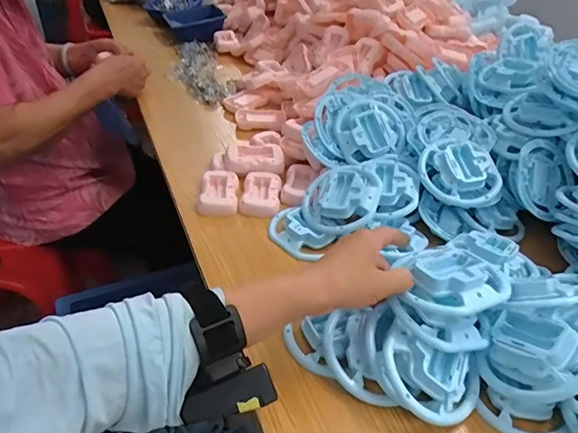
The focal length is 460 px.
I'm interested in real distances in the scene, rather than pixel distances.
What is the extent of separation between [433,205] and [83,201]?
2.086 ft

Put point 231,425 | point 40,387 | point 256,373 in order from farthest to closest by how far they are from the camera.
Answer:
1. point 231,425
2. point 256,373
3. point 40,387

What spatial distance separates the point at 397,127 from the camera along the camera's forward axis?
66.0 cm

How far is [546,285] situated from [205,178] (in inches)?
17.06

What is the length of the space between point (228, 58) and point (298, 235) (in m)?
0.665

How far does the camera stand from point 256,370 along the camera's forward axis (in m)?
0.342

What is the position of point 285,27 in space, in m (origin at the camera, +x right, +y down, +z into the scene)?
(-0.007, -0.412, 1.002)

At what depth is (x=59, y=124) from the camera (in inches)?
28.08

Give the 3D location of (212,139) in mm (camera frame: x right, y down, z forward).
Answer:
(-145, -147, 874)

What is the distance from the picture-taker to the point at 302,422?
393 millimetres

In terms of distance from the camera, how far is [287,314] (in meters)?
0.353

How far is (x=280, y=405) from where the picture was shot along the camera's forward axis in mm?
402

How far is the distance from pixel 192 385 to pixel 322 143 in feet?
1.318

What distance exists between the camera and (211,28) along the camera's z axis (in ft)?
3.616

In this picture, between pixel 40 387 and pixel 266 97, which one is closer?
pixel 40 387

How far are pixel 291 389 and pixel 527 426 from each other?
21.0 cm

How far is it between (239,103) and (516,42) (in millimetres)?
482

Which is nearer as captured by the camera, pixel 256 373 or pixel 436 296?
pixel 256 373

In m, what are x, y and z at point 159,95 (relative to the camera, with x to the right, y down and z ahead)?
(-0.267, -0.249, 0.946)

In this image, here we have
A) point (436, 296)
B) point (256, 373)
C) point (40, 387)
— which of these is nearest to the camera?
point (40, 387)

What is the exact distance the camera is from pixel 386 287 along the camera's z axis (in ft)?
1.235

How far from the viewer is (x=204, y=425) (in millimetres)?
1056

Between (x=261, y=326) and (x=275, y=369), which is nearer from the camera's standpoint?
(x=261, y=326)
